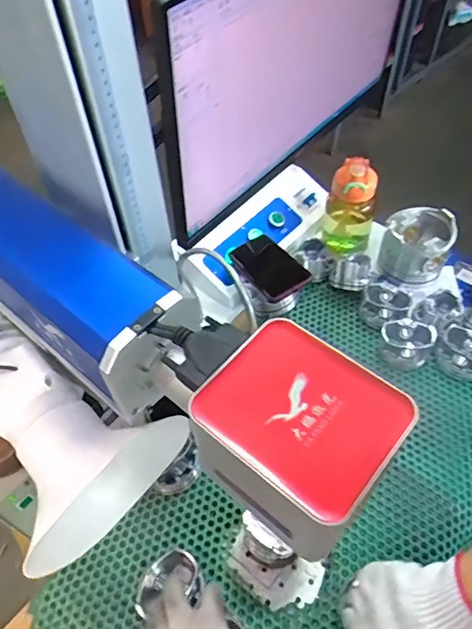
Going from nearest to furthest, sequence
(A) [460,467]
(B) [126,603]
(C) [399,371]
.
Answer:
(B) [126,603] → (A) [460,467] → (C) [399,371]

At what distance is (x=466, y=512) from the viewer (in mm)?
641

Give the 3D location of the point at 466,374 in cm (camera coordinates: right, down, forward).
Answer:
(34.2, 8.9, 74.7)

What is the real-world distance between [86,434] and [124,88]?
1.008 ft

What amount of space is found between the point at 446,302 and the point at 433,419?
21.6 centimetres

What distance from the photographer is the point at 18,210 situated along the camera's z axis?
493 millimetres

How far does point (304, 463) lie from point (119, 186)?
32.9 cm

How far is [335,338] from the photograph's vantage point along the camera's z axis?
82.0 centimetres

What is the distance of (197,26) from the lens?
1.424ft

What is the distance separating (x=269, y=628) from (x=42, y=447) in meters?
0.33

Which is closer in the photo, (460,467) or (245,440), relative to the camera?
(245,440)

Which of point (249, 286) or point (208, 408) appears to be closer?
point (208, 408)

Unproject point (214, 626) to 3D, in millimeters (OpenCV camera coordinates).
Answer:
(-20, 277, 447)

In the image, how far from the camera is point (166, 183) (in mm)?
544

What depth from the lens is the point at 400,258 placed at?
2.899ft

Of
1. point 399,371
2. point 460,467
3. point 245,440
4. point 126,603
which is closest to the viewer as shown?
point 245,440

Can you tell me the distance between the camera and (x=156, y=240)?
0.58 m

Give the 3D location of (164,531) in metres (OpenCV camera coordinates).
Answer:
(-0.089, 0.271, 0.629)

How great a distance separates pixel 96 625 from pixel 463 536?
17.73 inches

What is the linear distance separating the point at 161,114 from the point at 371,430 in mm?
345

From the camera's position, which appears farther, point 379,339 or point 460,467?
point 379,339

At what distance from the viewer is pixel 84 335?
39.9 cm

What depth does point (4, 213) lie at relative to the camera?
49.2 centimetres
